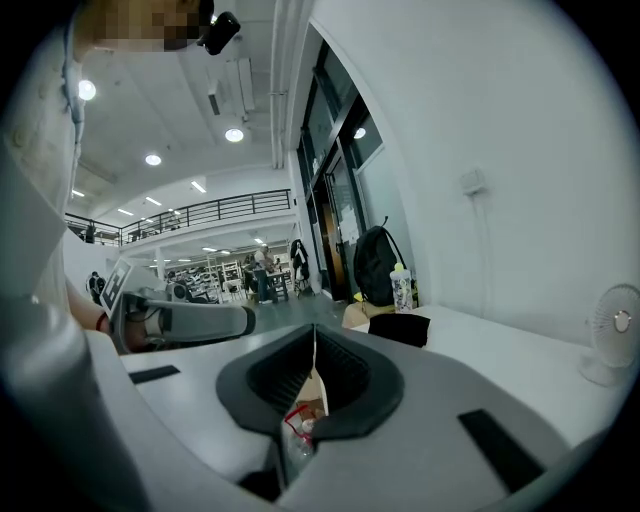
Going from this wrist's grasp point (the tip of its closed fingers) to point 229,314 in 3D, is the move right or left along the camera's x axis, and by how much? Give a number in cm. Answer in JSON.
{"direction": "left", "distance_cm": 6.2}

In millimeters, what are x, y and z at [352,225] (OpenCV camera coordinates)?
(489, -347, 2017)

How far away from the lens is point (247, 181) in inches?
170.84

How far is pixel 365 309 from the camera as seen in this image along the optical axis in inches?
29.55

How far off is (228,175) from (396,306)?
5520 millimetres

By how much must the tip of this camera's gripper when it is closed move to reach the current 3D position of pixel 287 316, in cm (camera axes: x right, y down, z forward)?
(-54.5, 119.1, 259.6)

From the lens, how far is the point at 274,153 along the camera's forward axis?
421.9 centimetres

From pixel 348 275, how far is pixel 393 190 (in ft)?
5.271

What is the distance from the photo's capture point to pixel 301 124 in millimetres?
3232

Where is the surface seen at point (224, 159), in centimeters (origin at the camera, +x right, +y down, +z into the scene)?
(-289.3, -287.4, 389.7)

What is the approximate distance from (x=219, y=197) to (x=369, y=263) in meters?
5.080

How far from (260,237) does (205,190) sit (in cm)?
241.8

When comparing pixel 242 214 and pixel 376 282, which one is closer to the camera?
pixel 376 282

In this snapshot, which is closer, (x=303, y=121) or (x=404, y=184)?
(x=404, y=184)

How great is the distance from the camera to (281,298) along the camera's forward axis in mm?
3914

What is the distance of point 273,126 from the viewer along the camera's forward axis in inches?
128.96

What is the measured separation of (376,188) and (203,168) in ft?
16.985

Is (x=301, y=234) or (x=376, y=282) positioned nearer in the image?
(x=376, y=282)

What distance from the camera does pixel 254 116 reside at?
3.062m

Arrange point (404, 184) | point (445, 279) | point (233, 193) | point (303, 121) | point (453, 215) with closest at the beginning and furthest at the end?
1. point (453, 215)
2. point (445, 279)
3. point (404, 184)
4. point (303, 121)
5. point (233, 193)

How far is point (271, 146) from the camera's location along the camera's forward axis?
4.201 meters

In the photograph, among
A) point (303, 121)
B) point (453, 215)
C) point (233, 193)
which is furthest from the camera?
point (233, 193)

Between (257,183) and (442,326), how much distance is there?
5.206 m

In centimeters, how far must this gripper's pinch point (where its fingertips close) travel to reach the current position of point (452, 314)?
70.9

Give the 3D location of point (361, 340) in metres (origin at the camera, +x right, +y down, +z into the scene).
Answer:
(0.027, 0.054, 0.081)

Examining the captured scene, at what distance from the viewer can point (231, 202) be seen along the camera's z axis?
165.98 inches

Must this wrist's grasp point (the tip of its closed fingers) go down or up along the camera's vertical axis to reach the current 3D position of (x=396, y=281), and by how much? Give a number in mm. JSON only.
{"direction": "down", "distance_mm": 69}
